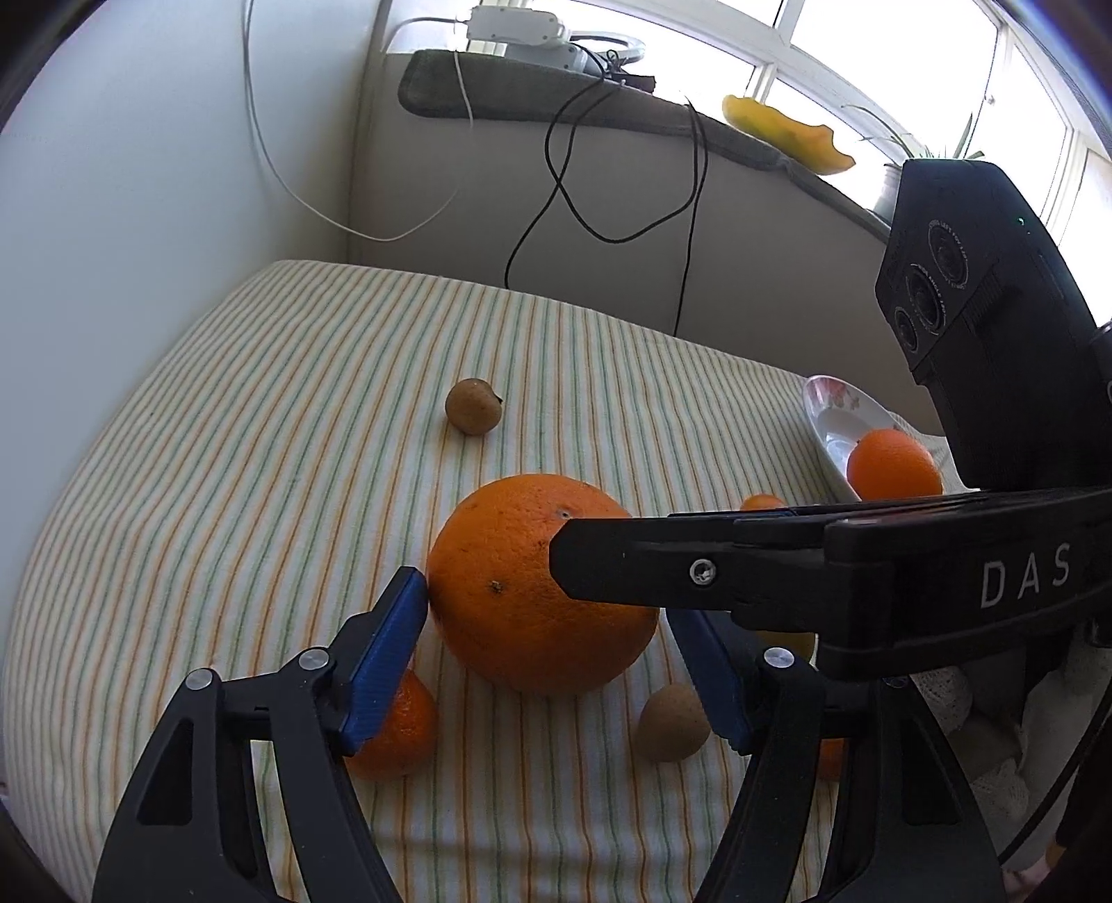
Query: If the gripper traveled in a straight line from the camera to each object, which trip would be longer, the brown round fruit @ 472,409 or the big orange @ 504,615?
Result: The brown round fruit.
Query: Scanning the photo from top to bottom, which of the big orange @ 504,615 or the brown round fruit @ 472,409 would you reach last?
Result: The big orange.
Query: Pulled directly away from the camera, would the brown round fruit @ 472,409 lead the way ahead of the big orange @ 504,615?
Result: Yes.
